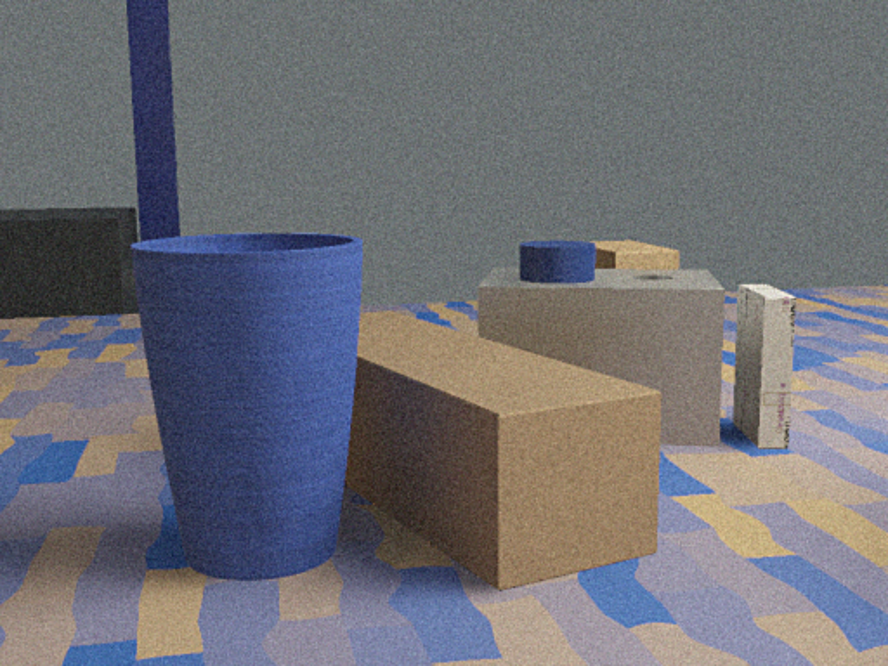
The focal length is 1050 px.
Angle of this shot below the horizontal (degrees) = 10
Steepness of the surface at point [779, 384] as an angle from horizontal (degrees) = 90
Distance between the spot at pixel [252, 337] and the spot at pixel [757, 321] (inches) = 10.0
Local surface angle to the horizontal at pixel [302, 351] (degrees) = 85
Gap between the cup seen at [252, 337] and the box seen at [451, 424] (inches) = 0.8
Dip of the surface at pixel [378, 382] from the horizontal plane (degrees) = 90
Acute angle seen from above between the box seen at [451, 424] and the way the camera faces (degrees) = 29
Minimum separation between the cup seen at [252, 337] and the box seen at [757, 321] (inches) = 7.8
